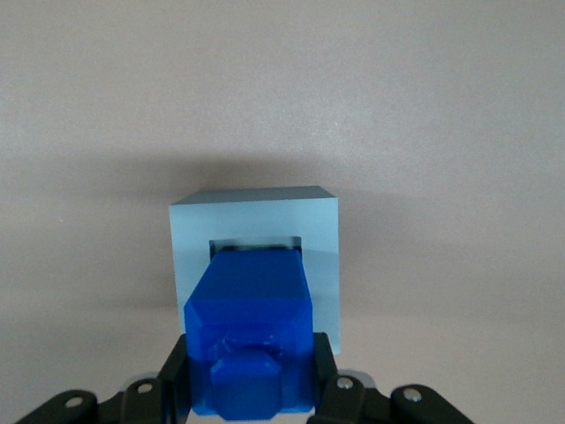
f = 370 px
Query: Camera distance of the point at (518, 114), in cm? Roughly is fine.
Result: 28
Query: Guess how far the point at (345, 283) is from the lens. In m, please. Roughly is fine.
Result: 0.29
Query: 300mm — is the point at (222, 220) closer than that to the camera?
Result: Yes.
